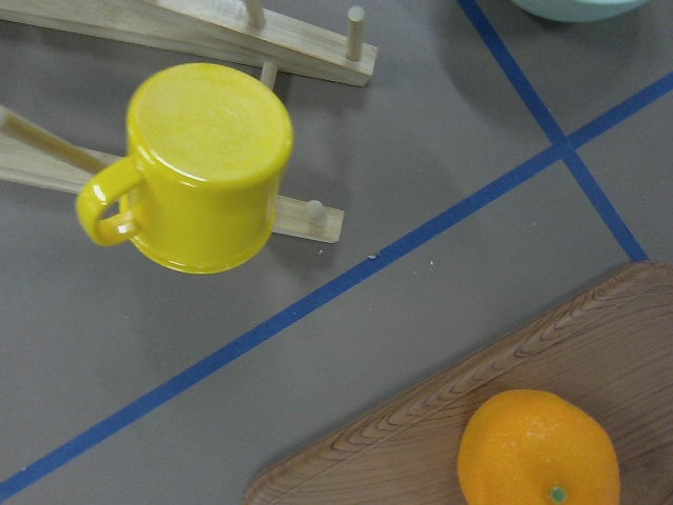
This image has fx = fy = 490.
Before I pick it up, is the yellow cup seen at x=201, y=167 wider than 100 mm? No
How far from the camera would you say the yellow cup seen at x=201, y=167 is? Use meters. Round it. That's 0.19 m.
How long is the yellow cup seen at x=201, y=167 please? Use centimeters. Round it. That's around 10 cm.
